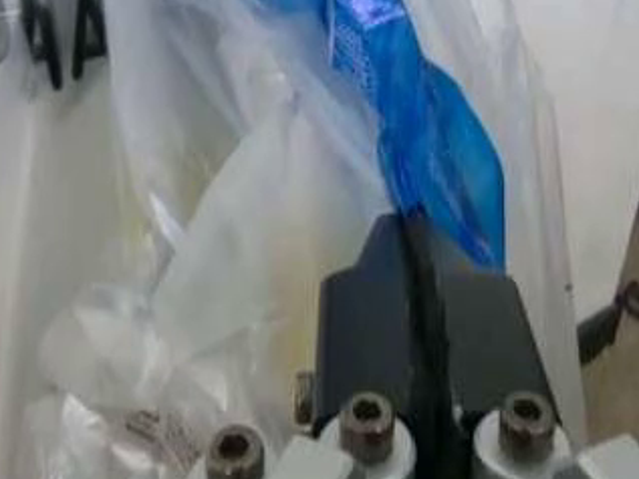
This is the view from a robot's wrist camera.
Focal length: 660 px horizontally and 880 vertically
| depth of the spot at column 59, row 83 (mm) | 304 |
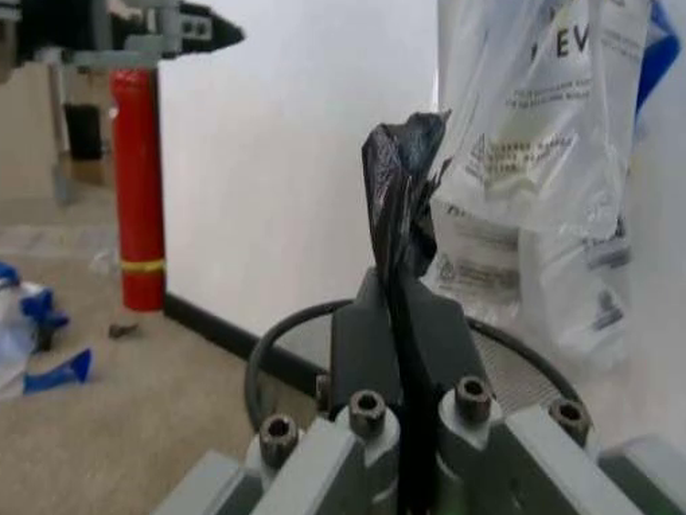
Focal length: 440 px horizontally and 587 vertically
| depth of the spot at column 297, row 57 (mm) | 722 |
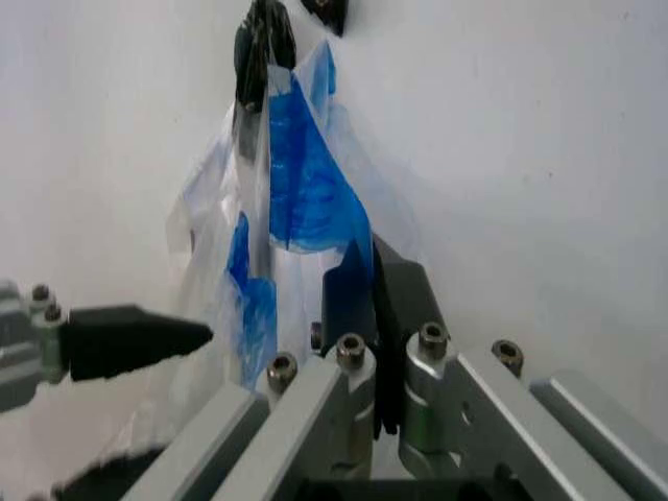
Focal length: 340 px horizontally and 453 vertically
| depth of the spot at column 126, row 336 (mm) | 165 |
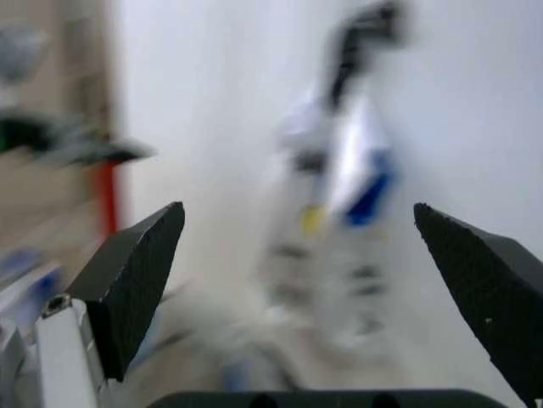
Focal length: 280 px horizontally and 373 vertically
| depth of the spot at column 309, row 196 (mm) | 518 |
